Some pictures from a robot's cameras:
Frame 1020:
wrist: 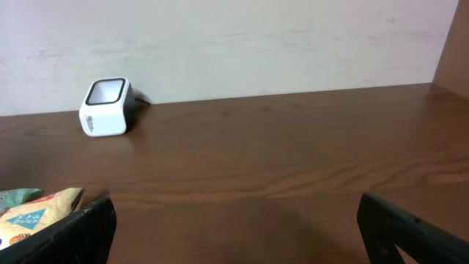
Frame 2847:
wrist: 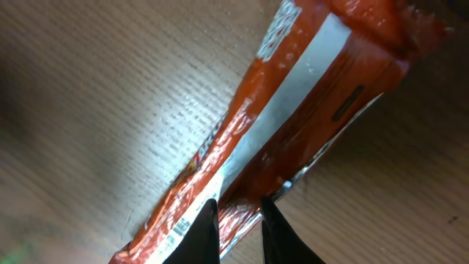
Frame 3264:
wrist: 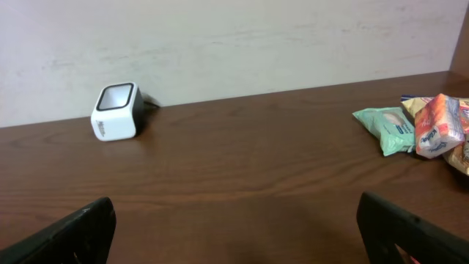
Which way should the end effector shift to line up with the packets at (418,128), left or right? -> Right.
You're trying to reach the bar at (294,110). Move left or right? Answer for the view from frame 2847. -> Right.
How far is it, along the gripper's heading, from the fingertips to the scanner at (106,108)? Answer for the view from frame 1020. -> 35.8 cm.
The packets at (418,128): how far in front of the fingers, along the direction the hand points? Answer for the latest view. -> 24.9 cm.
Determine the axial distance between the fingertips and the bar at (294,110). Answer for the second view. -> 1.4 cm.
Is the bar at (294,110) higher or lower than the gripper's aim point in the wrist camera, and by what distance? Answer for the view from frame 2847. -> 4.0 cm up.
